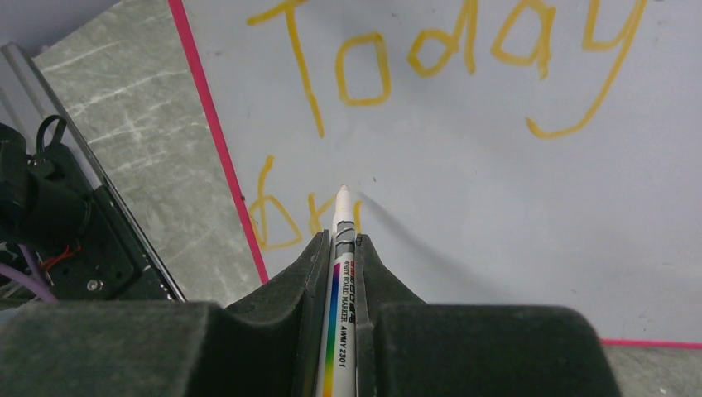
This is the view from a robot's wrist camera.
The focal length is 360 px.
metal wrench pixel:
Not visible.
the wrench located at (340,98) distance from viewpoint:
Not found.
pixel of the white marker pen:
(339,272)
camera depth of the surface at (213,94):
17.9cm.
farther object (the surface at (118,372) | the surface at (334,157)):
The surface at (334,157).
